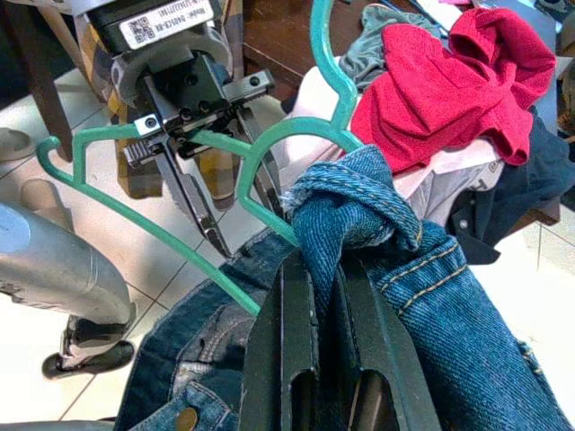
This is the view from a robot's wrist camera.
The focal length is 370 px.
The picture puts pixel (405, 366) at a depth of 7 centimeters.
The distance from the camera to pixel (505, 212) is 44 centimeters.
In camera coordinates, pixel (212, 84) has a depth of 17 centimeters.
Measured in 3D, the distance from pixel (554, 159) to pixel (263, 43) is 43 centimeters.
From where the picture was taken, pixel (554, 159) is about 45 centimeters away.
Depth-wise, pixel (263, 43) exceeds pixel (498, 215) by 12 centimeters.
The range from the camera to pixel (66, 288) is 40 centimeters.
